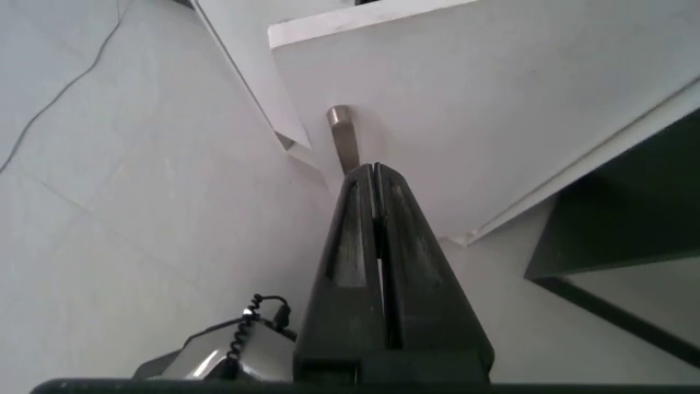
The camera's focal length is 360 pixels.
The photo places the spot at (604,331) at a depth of 905mm.
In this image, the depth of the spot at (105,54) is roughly 1445mm.
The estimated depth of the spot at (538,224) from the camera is 1010mm.
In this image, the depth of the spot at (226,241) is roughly 1113mm.
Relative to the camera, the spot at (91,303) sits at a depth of 1113mm.
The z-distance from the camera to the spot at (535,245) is 996mm.
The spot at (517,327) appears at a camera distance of 940mm.
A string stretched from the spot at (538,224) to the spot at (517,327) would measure 291mm.
